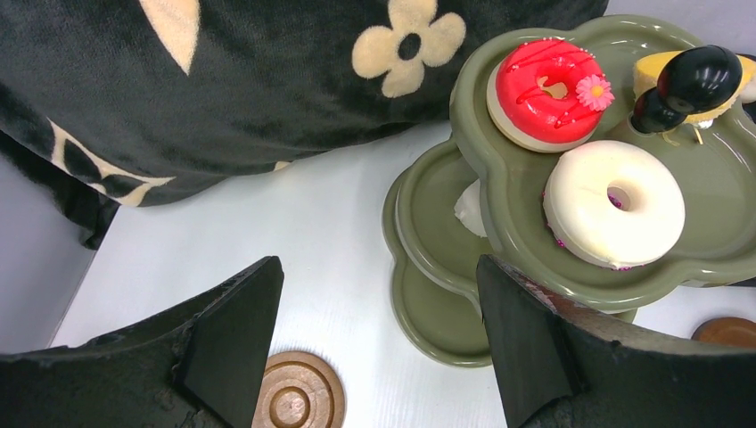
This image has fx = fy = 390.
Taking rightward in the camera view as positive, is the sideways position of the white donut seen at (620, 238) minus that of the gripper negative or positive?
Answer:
positive
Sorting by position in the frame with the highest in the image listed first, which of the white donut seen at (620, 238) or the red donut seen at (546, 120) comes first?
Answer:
the red donut
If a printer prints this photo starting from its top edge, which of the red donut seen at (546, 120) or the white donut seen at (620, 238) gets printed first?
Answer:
the red donut
